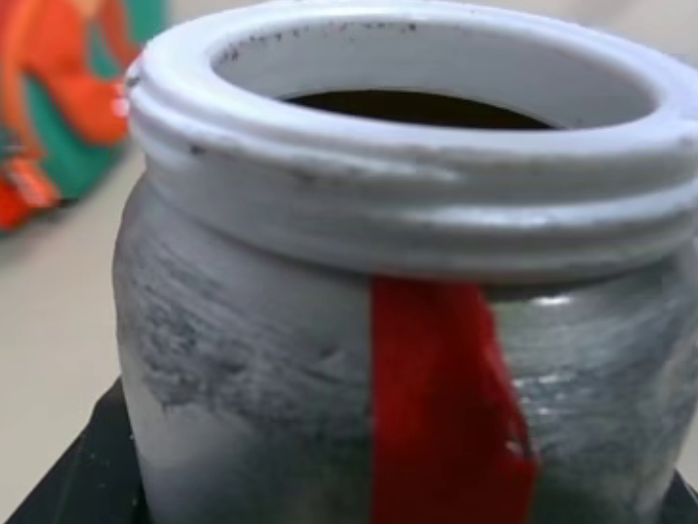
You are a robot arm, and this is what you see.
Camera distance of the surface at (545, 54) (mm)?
67

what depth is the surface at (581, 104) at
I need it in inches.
2.6

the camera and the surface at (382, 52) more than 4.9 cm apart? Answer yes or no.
Yes.

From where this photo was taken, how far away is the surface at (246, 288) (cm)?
5.3

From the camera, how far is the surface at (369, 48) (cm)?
6.7

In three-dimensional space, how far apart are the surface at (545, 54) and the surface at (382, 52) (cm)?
1.4

